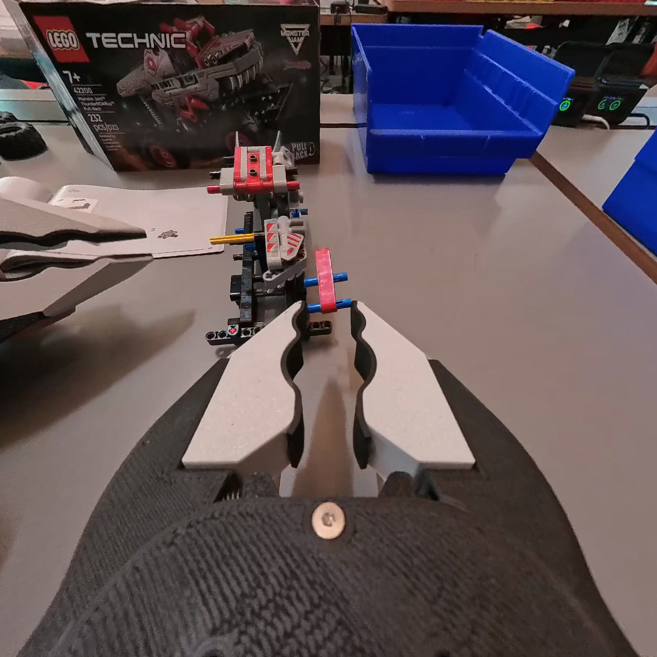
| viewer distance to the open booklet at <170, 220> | 29.2 cm |
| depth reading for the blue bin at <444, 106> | 50.9 cm |
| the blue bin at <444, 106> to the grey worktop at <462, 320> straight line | 50.6 cm |
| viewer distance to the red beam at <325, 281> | 14.7 cm |
